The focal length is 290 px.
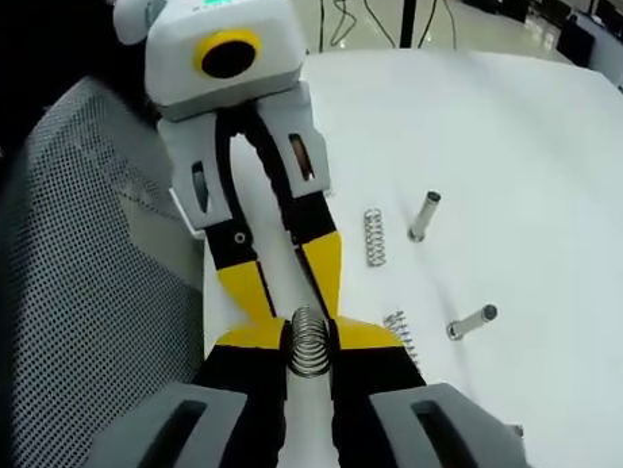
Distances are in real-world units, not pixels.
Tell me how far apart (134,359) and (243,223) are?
0.148 meters

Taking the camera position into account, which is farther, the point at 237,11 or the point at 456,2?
the point at 456,2

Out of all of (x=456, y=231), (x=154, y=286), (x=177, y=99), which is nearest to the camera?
(x=177, y=99)

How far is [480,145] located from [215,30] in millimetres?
340

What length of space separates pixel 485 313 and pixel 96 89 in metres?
0.331

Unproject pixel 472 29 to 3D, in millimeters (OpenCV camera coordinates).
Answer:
(1870, -2204, 2222)

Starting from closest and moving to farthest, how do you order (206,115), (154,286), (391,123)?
(206,115) < (154,286) < (391,123)

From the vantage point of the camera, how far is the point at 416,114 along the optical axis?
1.112ft

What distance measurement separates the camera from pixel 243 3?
0.072 m

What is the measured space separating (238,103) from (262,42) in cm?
4.6

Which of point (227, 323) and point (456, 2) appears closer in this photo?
point (227, 323)

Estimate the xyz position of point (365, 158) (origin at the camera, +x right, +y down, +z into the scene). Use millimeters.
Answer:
(60, -81, 301)

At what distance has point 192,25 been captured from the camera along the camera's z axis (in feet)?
0.233

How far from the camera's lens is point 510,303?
0.670 ft

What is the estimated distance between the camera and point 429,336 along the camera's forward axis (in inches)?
7.92

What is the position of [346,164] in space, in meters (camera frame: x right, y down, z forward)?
(0.038, -0.074, 0.298)

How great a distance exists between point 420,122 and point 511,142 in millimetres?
136

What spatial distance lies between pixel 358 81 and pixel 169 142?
1.146 feet

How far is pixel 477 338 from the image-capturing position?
194 mm

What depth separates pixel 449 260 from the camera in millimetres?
233

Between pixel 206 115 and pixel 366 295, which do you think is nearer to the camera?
pixel 206 115

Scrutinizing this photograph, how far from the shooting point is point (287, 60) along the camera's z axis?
10.6 cm

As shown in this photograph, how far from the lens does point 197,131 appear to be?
129mm
